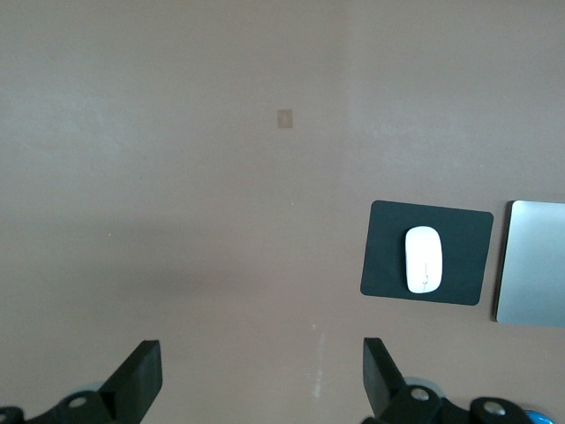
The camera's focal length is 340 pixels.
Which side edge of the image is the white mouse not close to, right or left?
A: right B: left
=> B
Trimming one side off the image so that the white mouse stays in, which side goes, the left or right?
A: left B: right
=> A
